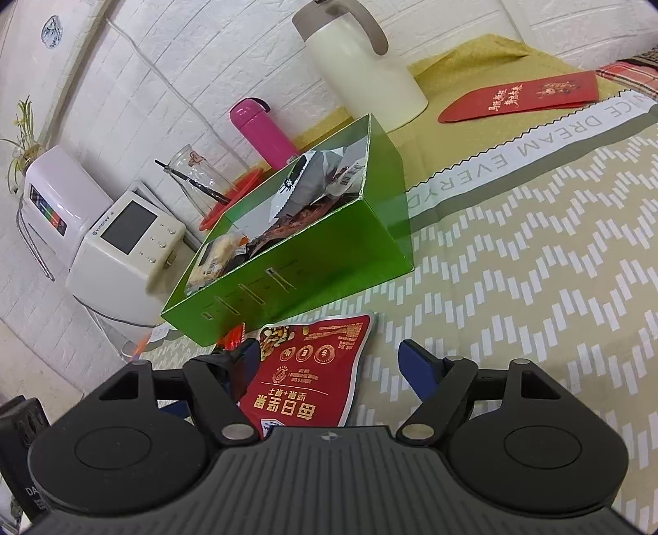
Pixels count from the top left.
Operator: How far is pixel 250,35 beyond pixel 555,258 as seen from the camera (metres)? Answer in a sentence.
Robot: It's 0.323 meters farther away.
Operator: How far is pixel 305,92 beyond pixel 489,142 as seen from the camera (metres)? Answer in a sentence.
Robot: It's 0.287 meters farther away.
Operator: How far is pixel 198,148 beyond pixel 485,299 as seen from the camera (metres)? Answer in a sentence.
Robot: It's 0.498 meters farther away.
Operator: How far is pixel 582,218 from me, looking through this camera (metres)? Answer in a sentence.
Robot: Its depth is about 0.140 meters.
